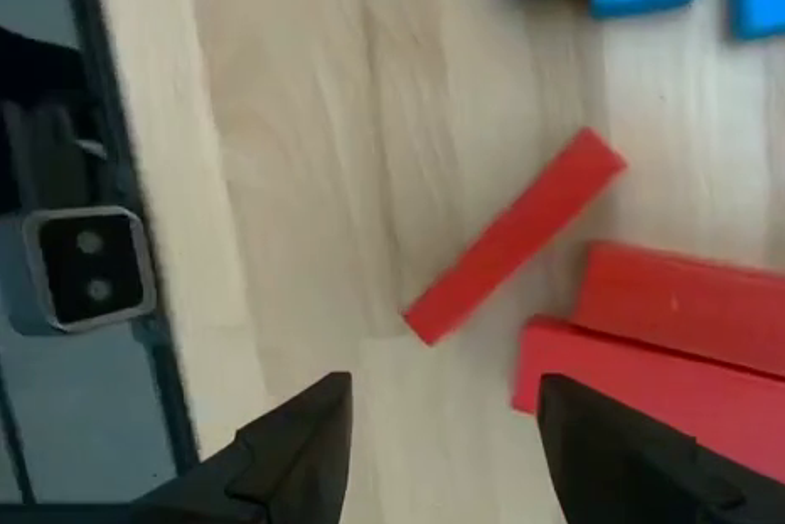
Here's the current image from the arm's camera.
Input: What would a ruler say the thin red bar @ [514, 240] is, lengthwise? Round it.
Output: 8 cm.
